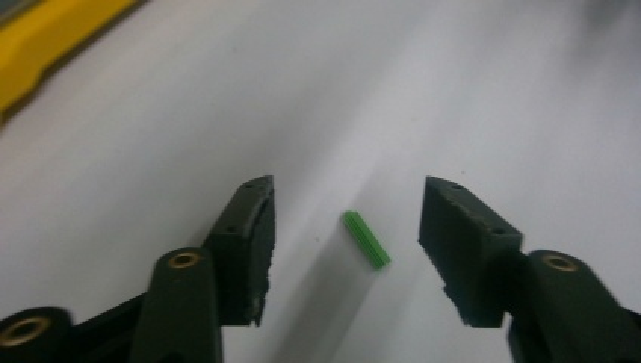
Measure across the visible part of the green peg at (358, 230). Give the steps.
Physical size ≈ 2.6 cm
Edge pixels: (345, 212), (383, 265)
Apparent size = √((383 - 345)² + (265 - 212)²) = 65 px
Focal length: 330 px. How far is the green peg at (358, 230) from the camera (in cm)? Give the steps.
Distance from the camera = focal length × physical size / apparent size = 330 × 2.6 / 65 = 13.2 cm
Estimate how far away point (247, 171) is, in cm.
14.5
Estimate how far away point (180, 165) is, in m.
0.14
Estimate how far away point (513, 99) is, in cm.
16.9
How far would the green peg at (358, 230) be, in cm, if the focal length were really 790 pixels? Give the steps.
Distance from the camera = focal length × physical size / apparent size = 790 × 2.6 / 65 = 31.6 cm
